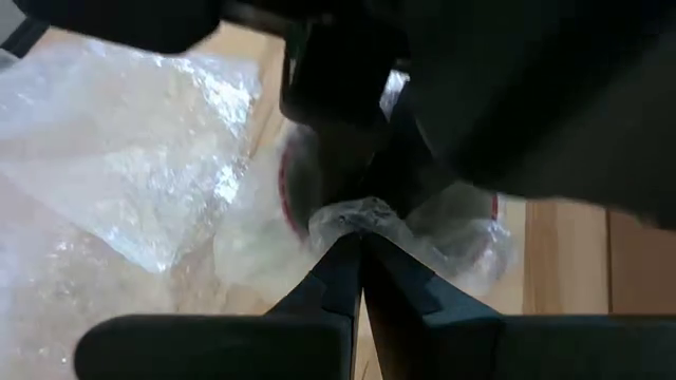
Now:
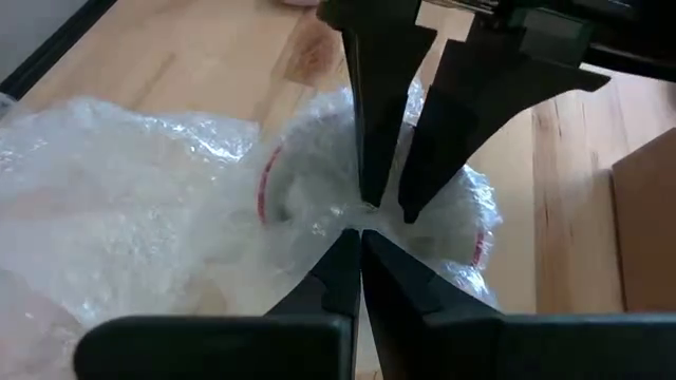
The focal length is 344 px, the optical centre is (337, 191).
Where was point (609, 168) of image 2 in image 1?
hidden
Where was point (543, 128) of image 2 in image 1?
hidden
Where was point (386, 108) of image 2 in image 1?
moved
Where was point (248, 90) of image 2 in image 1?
[248, 43]
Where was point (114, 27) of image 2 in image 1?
out of view
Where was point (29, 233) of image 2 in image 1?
[46, 177]
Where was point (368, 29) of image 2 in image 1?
moved
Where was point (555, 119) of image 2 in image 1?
hidden
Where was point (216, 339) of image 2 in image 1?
on the gripper
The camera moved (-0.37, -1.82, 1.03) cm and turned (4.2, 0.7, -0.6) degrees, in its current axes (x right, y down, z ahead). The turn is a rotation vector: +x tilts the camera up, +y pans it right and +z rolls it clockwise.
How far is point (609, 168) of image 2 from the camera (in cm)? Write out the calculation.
Match in image 1: hidden, so can't triangulate
Depth by eye ~ 26.4 cm
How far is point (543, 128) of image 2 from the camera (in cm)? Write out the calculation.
Match in image 1: hidden, so can't triangulate
Depth by eye ~ 27.1 cm
